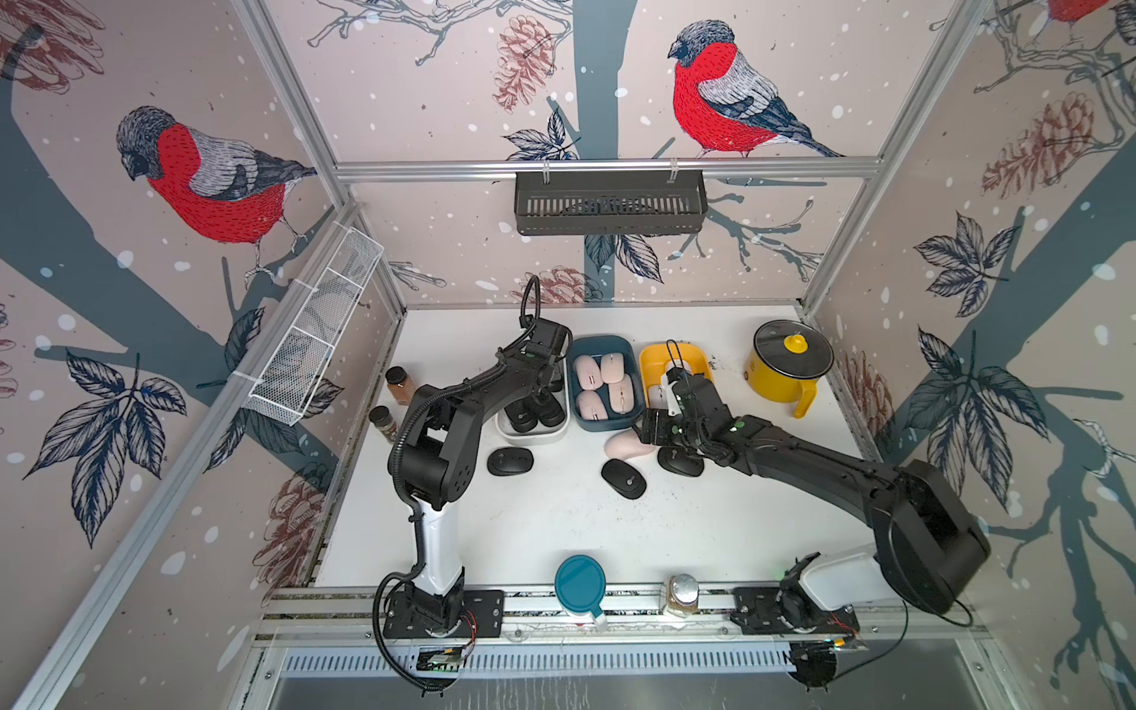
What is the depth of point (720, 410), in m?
0.69
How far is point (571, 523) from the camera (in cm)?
84.8
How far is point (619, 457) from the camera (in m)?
0.93
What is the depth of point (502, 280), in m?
1.22
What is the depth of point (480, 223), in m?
1.08
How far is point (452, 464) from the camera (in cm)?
52.2
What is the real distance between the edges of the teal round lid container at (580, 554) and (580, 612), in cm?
8.5
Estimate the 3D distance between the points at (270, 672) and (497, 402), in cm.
59.7
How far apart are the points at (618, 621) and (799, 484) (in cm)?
41.5
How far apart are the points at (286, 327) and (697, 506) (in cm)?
83.1
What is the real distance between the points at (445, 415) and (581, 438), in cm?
45.3
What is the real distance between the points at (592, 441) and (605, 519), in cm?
16.9
